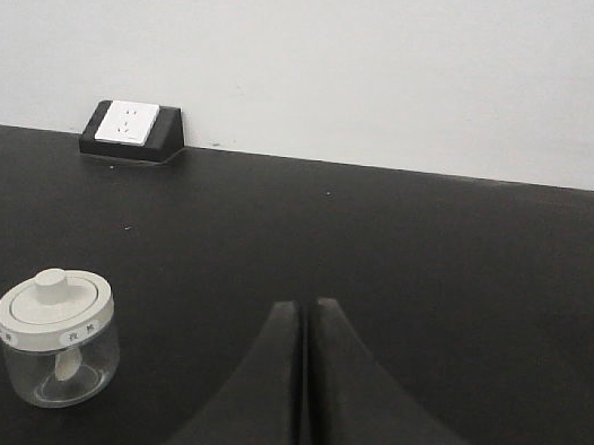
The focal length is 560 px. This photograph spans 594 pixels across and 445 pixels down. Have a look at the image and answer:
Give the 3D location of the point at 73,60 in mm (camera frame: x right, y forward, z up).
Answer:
(-380, 952, 277)

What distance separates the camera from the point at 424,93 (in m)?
0.838

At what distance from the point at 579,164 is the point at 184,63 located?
636 millimetres

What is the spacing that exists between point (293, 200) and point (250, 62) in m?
0.255

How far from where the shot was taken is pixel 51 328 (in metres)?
0.398

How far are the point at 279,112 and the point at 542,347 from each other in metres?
0.549

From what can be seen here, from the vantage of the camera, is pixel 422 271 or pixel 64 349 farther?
pixel 422 271

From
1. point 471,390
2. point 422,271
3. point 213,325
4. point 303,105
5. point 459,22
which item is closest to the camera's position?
point 471,390

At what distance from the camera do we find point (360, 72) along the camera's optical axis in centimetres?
84.6

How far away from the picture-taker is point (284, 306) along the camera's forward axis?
11.6 centimetres

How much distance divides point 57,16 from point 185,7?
0.231 m

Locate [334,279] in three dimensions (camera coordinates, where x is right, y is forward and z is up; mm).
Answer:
(42, 609, -62)

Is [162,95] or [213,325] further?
[162,95]

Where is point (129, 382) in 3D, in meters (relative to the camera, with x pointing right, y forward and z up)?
(-0.137, 0.467, -0.131)

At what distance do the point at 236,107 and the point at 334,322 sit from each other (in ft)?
2.780

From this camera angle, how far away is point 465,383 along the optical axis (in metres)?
0.476

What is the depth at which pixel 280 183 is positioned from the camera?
0.836 meters

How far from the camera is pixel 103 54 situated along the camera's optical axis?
0.934 metres

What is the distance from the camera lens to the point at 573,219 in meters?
0.757

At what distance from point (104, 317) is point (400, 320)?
277 millimetres

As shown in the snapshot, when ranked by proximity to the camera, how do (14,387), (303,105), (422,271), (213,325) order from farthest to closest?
(303,105), (422,271), (213,325), (14,387)

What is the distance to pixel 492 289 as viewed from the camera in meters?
0.604

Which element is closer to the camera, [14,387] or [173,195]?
[14,387]
